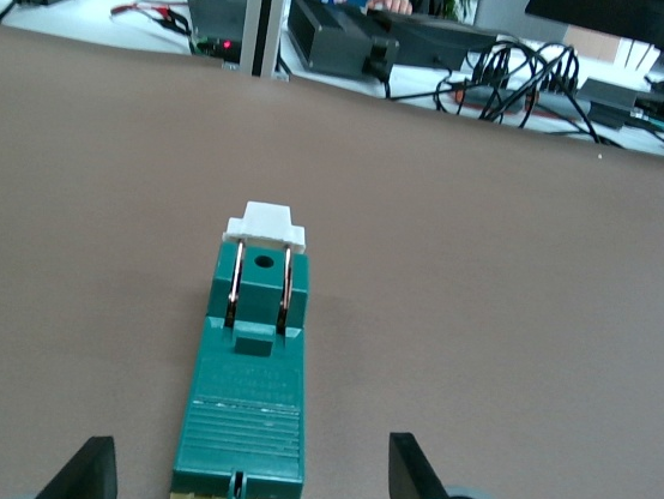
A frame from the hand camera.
Question: Could you estimate how far the narrow dark-green plastic load switch at (239, 464) is from the camera? Measure in inches. Just the number.
Answer: 5.7

